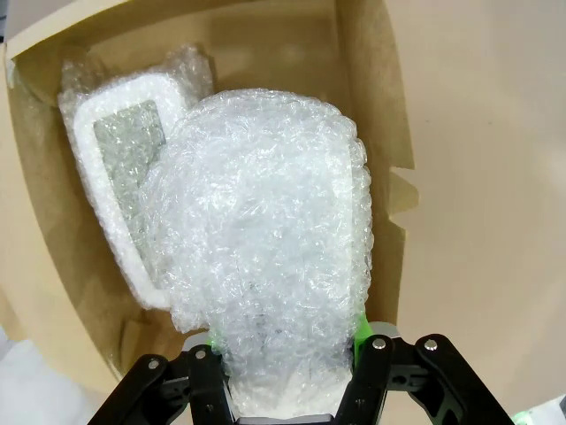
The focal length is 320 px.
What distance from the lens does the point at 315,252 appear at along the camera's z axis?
9.7cm

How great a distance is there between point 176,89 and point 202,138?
0.255 ft

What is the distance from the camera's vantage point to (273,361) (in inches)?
4.19

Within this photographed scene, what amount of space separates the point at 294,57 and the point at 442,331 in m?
0.280

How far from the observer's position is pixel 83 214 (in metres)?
0.179

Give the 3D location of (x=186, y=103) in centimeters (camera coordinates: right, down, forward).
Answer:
(-5.1, -5.9, 15.2)

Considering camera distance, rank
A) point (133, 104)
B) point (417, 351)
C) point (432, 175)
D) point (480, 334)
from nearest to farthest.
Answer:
point (417, 351), point (133, 104), point (432, 175), point (480, 334)

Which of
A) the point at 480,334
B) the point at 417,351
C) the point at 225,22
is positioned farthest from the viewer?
the point at 480,334

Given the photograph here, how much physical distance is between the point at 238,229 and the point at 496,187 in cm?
23.3

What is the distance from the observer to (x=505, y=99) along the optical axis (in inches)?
7.87

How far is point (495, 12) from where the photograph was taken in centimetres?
17.4

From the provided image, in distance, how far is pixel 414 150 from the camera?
21.6cm

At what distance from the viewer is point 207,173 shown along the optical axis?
89 mm

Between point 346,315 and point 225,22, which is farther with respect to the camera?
point 225,22

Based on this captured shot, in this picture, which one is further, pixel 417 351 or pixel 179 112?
pixel 179 112

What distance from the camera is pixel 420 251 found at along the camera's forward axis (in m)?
0.247

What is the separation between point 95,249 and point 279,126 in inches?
6.51

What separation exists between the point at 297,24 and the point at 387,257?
0.507ft

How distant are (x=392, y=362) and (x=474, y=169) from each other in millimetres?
190

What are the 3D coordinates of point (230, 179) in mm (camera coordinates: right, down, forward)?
(-15, -11, 88)

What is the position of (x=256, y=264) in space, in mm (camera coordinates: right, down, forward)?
(-9, 14, 96)

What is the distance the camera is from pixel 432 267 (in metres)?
0.253

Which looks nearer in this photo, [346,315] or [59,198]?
[346,315]
